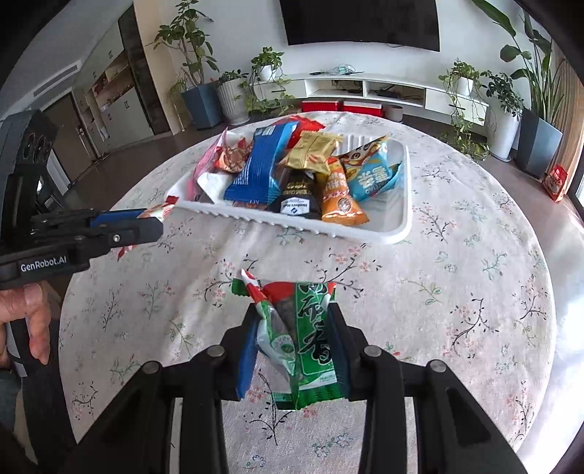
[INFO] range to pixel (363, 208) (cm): 21
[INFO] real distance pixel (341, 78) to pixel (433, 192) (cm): 179
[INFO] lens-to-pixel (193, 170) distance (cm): 28
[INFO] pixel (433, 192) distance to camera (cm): 22
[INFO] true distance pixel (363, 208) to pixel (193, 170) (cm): 23
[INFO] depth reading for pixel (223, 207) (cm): 21
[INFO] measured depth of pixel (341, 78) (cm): 138
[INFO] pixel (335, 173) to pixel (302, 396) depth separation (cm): 11
